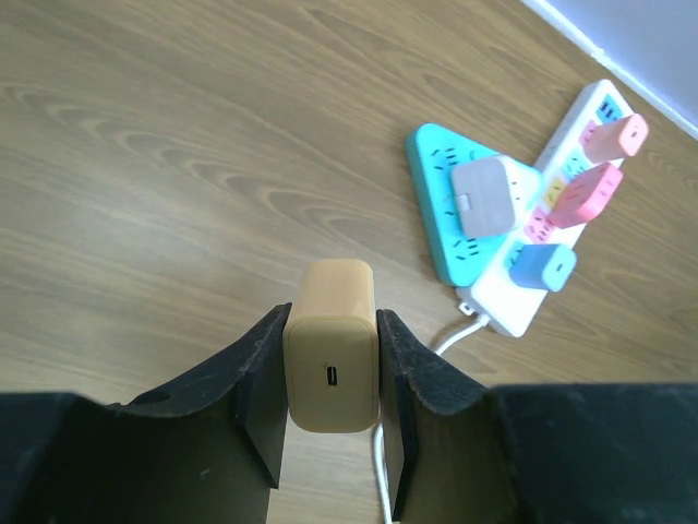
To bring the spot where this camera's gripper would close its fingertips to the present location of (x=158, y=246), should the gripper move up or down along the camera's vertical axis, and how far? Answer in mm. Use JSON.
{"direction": "up", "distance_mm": 33}

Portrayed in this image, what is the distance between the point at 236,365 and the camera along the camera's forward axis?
0.304 ft

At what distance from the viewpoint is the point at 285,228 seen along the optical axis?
1.181 feet

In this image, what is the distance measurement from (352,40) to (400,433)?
386 mm

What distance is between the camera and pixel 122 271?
1.029 ft

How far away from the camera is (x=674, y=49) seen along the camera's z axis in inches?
18.94

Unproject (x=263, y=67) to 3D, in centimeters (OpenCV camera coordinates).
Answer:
(-7.4, -16.7, 35.2)

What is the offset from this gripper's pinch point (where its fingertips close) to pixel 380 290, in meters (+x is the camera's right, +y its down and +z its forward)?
(0.032, 0.005, 0.244)

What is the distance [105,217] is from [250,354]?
0.27 m

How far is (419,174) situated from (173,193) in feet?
0.69

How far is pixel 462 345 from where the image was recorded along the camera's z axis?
430 mm

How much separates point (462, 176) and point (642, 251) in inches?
12.88

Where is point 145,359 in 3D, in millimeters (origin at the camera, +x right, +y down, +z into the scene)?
(-156, 69, 319)

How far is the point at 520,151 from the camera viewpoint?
458 millimetres

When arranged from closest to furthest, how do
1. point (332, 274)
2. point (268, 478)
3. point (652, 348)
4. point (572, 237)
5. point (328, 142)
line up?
point (268, 478) < point (332, 274) < point (328, 142) < point (572, 237) < point (652, 348)

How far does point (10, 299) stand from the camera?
287 millimetres

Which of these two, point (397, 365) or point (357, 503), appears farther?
point (357, 503)

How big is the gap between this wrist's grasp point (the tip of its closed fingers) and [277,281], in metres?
0.22

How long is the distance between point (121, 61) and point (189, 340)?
0.21 m

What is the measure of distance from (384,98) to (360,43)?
5.3cm

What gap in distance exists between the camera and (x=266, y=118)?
354mm

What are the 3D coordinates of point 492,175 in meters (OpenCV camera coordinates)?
(0.113, -0.075, 0.343)

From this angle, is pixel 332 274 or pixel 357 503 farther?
pixel 357 503

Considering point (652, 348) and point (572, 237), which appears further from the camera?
point (652, 348)

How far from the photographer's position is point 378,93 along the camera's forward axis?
0.39 meters

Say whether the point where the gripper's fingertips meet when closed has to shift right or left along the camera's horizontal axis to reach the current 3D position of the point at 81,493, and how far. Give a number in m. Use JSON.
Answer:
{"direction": "left", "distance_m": 0.020}

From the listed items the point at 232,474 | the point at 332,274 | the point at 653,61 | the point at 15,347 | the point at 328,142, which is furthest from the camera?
the point at 653,61
